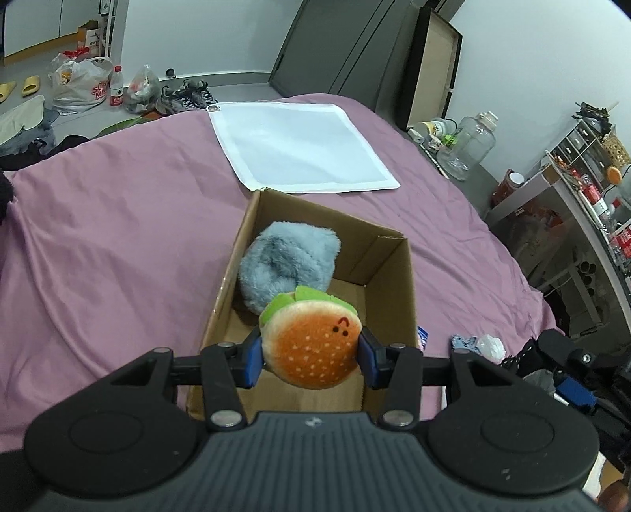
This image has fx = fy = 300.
The depth of the open brown cardboard box located at column 389, row 272 is 29.3 centimeters.
The depth of the spot at column 103, row 292 minus the depth of the round orange burger plush located at column 312, row 347 comes out to 11.4 centimeters.
Depth-wise, of the fluffy blue plush located at column 290, row 268 and the spot at column 555, row 203, the nearer is the fluffy blue plush located at column 290, row 268.
A straight line from the open brown cardboard box located at column 389, row 272 to the fluffy blue plush located at column 290, row 268 would be 11.0 centimeters long.
The segment joining the spot at column 555, row 203 and the round orange burger plush located at column 312, row 347 has a length of 105.5 centimeters.
When the spot at column 245, row 269 and the spot at column 398, row 354 are compared by distance to the camera, the closer is the spot at column 398, row 354.
The spot at column 256, row 208 is at a depth of 26.1 centimeters.
